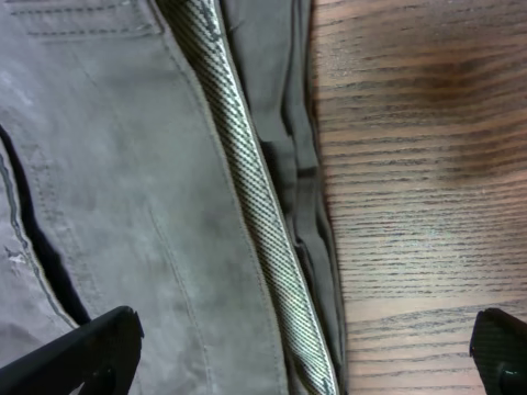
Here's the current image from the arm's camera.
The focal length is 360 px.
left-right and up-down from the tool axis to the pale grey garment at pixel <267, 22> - left 1 cm, then up 7 cm
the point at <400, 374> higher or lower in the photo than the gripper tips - lower
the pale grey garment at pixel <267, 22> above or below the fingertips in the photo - above
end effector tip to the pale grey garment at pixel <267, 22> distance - 9 cm
